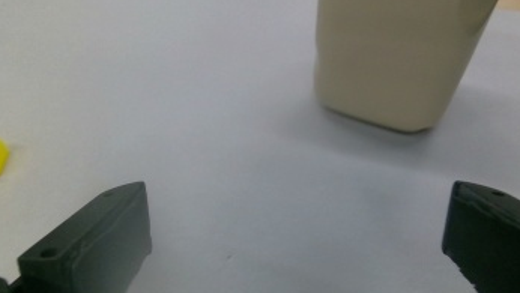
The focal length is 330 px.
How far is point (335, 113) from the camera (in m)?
0.21
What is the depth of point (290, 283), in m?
0.14
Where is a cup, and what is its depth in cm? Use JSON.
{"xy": [391, 54], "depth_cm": 16.4}
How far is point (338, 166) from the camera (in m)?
0.18
